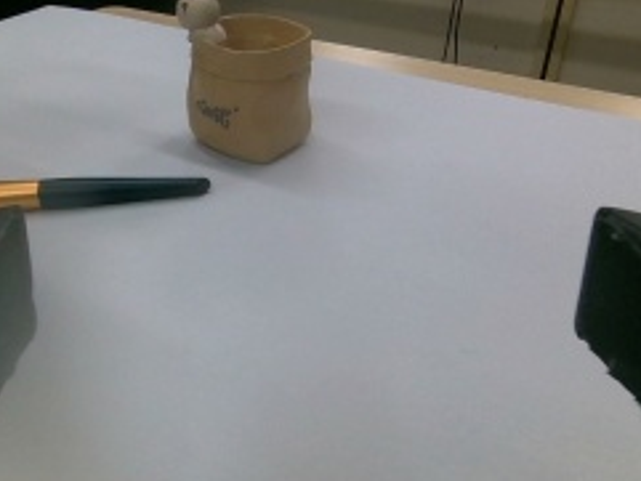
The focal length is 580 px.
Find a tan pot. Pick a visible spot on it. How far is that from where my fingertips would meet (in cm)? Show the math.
Where the fingertips would meet: pixel (297, 231), depth: about 11.2 cm
Tan pot: pixel (251, 73), depth: about 33.9 cm
Forward = object depth - fingertip depth = 33.9 - 11.2 = 22.7 cm
Right of the fingertips: about -0.9 cm
Down from the fingertips: about -7.7 cm
Straight-line distance = sqrt(forward^2 + right^2 + down^2) = sqrt(22.7^2 + (-0.9)^2 + (-7.7)^2) = 24.0 cm
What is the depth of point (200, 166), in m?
0.374
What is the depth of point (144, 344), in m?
0.245
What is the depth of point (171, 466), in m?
0.197
